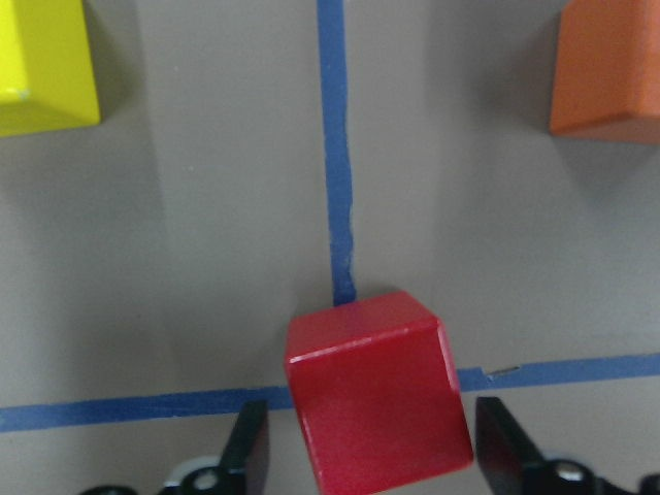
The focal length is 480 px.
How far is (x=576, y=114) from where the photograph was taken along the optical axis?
0.17 metres

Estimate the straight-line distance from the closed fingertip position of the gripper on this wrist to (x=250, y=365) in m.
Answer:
0.06

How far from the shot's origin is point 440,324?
146 mm

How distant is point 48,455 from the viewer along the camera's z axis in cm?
18.8

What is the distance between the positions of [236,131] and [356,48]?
0.05 meters

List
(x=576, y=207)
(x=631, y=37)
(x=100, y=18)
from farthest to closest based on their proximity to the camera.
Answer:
(x=576, y=207)
(x=100, y=18)
(x=631, y=37)

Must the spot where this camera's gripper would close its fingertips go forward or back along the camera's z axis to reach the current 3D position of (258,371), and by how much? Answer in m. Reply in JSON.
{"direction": "forward", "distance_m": 0.030}

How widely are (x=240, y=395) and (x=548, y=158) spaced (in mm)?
153

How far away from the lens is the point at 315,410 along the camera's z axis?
5.66 inches

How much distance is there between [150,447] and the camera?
7.50 inches

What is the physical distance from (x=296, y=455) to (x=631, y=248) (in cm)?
16.0

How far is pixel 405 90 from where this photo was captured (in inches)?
7.13

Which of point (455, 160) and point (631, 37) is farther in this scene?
point (455, 160)

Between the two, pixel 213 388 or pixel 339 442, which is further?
pixel 213 388

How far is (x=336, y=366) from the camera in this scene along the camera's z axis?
0.14 m

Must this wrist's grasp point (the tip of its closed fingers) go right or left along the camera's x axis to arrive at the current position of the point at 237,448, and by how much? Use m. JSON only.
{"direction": "left", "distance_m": 0.037}

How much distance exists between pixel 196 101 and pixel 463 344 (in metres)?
0.14

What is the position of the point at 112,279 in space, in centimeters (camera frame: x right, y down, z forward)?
(-8.4, 1.2, 18.2)

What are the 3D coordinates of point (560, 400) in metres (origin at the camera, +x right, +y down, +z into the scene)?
(0.095, 0.063, 0.199)

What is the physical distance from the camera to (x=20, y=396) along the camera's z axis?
185 millimetres

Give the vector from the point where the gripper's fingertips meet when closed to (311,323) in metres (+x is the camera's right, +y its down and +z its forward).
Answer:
(-0.020, -0.031, 0.012)

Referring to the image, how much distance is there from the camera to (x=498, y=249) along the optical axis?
190mm

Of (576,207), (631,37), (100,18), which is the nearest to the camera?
(631,37)

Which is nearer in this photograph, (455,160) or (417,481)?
(417,481)

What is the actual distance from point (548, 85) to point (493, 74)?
0.02 m

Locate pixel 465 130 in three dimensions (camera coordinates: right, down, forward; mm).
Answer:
(51, -46, 184)

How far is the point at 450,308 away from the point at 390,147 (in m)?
0.07
